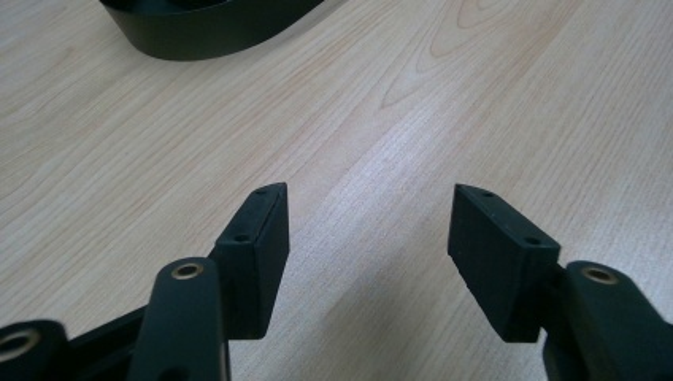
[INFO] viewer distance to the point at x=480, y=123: 0.162 m.
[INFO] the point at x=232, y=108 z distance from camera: 0.191 m.
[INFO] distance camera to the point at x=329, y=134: 0.171 m.
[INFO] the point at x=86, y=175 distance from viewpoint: 0.179 m.
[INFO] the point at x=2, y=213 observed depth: 0.173 m.
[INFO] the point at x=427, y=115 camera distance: 0.169 m.
